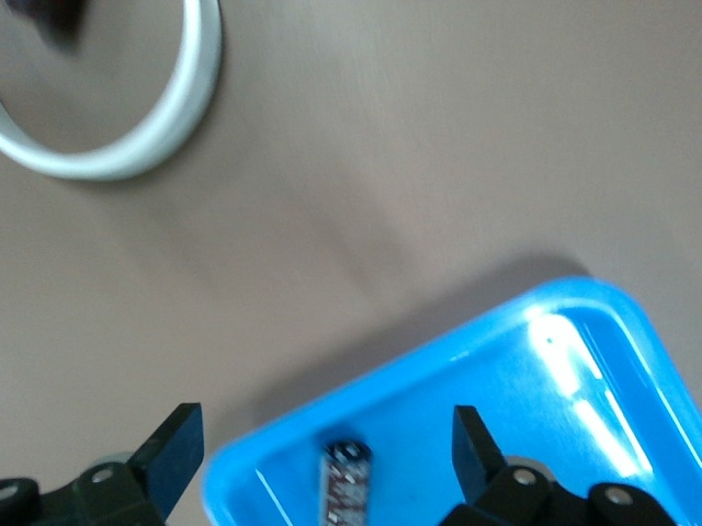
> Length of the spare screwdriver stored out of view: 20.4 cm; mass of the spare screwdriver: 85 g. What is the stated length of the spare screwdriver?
The stated length of the spare screwdriver is 20.4 cm.
> What is the distance between the camera and the point at [348, 493]? Use a full sentence.
In camera coordinates, the point at [348, 493] has a depth of 236 mm.
> What distance separates the surface at [508, 66] from the camera? Use a full sentence.
From the lens, the surface at [508, 66] is about 221 mm away.
> Which is at a greater distance from the camera, the surface at [48, 354] or the surface at [259, 20]? Use a full sentence.
Seen from the camera, of the surface at [48, 354] and the surface at [259, 20] the further one is the surface at [48, 354].
> Which one is closer up, the surface at [548, 156] or the surface at [114, 408]? Use a full sentence.
From the camera's viewpoint, the closer of the surface at [548, 156] and the surface at [114, 408] is the surface at [548, 156].
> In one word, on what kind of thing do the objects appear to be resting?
Surface
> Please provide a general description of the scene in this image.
A glossy blue tray rests on a plain greyish-beige surface, with a small dark object bearing pale markings inside it. Part of a pale, curved, ring-like rim is visible at the upper left, with a blurred dark object within its curve. Two black gripper fingers extend into view from the bottom edge.
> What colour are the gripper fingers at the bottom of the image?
They are black.
